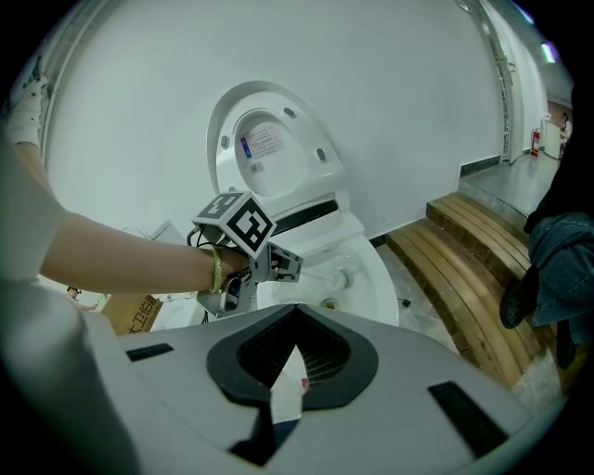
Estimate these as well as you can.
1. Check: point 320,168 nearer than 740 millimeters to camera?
Yes.
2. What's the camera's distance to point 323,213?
It's 458 millimeters away.
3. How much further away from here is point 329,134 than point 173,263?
Looks like 249 millimeters.
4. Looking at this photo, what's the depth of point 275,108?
Looks like 358 millimeters.
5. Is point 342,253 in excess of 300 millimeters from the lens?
Yes.
